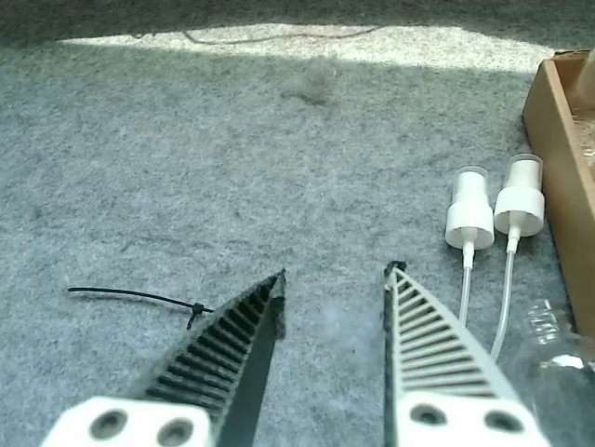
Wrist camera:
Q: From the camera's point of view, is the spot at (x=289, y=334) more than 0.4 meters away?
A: no
